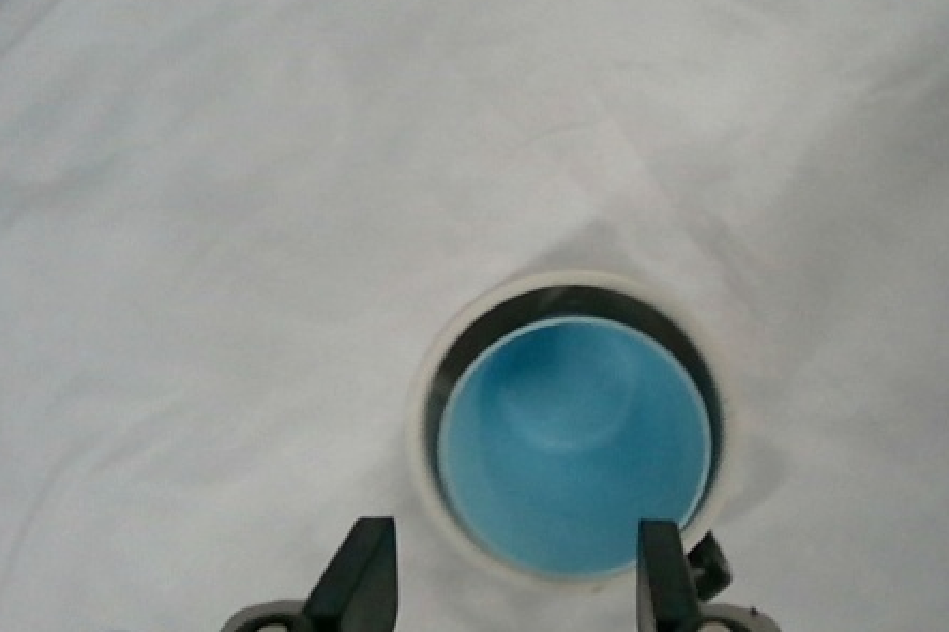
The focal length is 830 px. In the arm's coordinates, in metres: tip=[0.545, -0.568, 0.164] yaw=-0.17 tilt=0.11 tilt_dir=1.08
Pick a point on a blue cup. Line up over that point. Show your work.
Blue cup: pixel (577, 450)
Going straight down, the gripper lands at: (523, 483)
Gap right in the picture ≈ 0.018 m
Gap up in the picture ≈ 0.006 m
Picture right, in the arm's axes = (cos(yaw), sin(yaw)) = (cos(-0.17), sin(-0.17)) = (0.986, -0.169)
Picture up, in the arm's axes = (-sin(yaw), cos(yaw)) = (0.169, 0.986)
Move = gap right × picture right + gap up × picture up = 0.018 × (0.986, -0.169) + 0.006 × (0.169, 0.986) = (0.019, 0.003) m
Goal = tip + move = (0.545, -0.568) + (0.019, 0.003) = (0.564, -0.565) m
Distance to move = √(0.019² + 0.003²) = 0.019 m
Lined up to begin with (within 0.02 m)? 0.019 < 0.02, so yes
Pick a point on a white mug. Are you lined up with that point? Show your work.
White mug: pixel (438, 450)
Going straight down, the gripper lands at: (523, 483)
Gap right in the picture ≈ -0.023 m
Gap up in the picture ≈ 0.018 m
Picture right, in the arm's axes = (cos(yaw), sin(yaw)) = (cos(-0.17), sin(-0.17)) = (0.986, -0.169)
Picture up, in the arm's axes = (-sin(yaw), cos(yaw)) = (0.169, 0.986)
Move = gap right × picture right + gap up × picture up = -0.023 × (0.986, -0.169) + 0.018 × (0.169, 0.986) = (-0.020, 0.022) m
Goal = tip + move = (0.545, -0.568) + (-0.020, 0.022) = (0.525, -0.546) m
Distance to move = √((-0.020)² + 0.022²) = 0.030 m
Lined up (within 0.02 m)? 0.030 ≥ 0.02, so no
